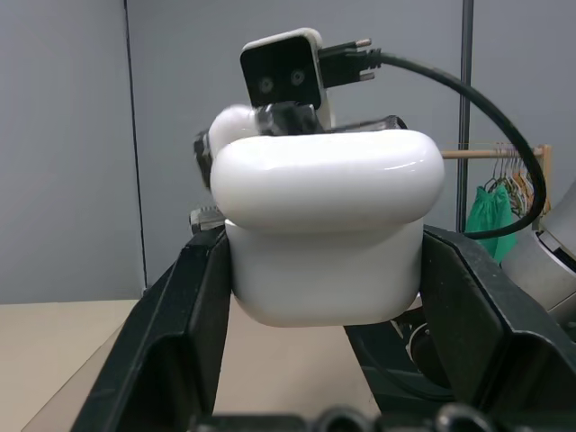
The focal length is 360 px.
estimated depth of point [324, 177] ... 7.3 centimetres
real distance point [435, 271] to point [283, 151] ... 4.5 centimetres
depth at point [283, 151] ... 7.4 centimetres
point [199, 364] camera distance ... 6.5 centimetres
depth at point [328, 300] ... 8.9 centimetres
